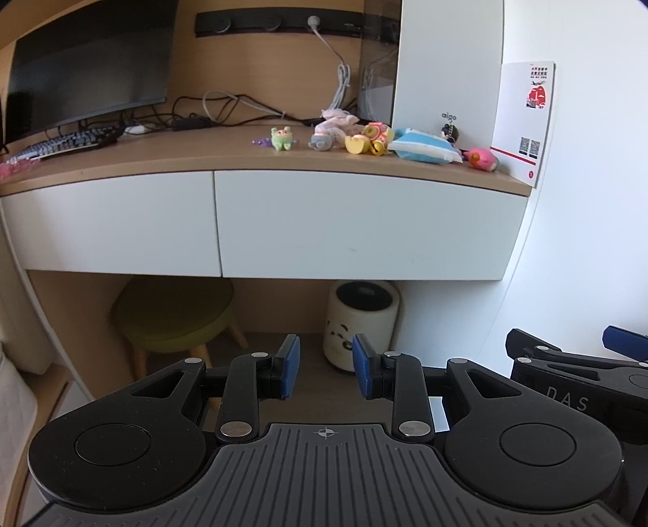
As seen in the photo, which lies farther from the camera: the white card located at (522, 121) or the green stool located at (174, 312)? the green stool
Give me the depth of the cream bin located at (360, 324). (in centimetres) 92.1 centimetres
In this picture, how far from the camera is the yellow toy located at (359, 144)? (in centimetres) 37.9 centimetres
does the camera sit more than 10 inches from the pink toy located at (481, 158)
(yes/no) yes
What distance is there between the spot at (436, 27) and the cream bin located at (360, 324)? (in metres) 0.805 metres
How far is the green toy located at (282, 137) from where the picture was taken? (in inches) 14.6 inches
